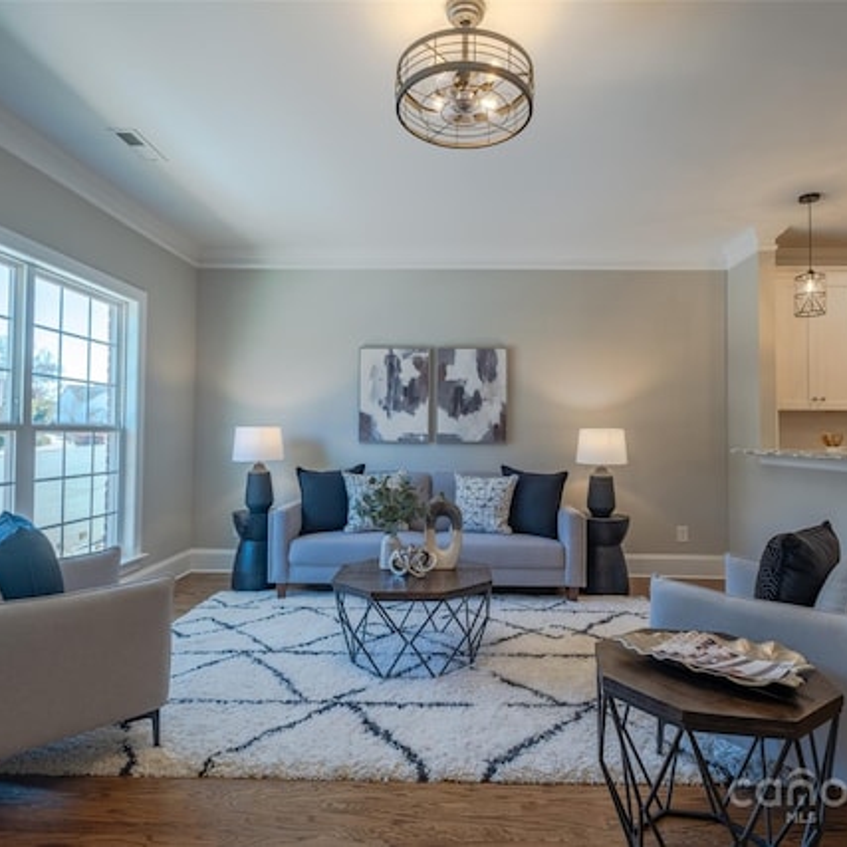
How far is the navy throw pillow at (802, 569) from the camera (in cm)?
181.9
